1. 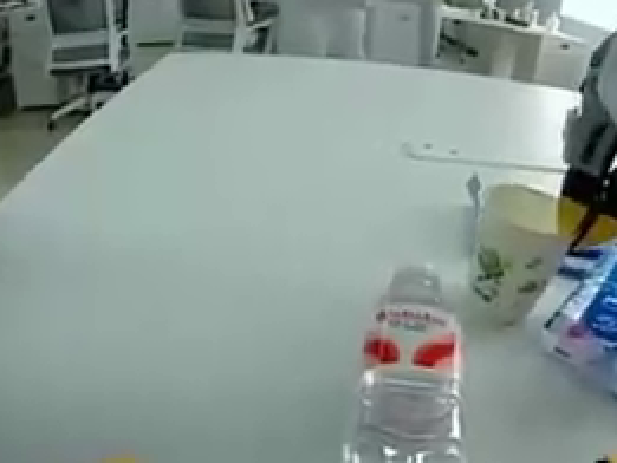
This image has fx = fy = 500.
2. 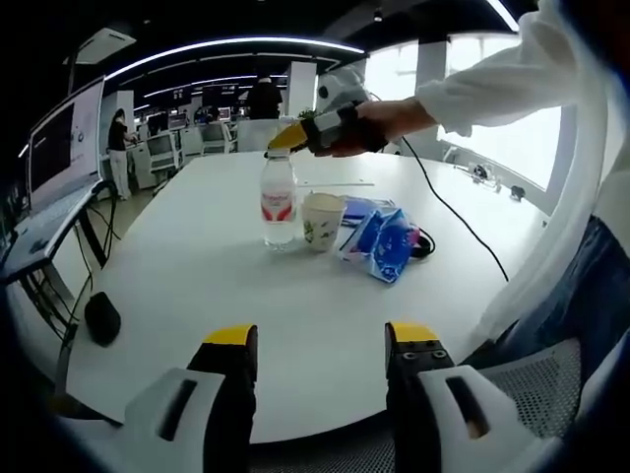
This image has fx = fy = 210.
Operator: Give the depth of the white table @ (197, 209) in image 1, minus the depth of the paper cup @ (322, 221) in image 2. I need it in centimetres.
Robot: 11.9
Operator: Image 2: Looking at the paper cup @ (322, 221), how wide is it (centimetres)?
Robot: 6.4
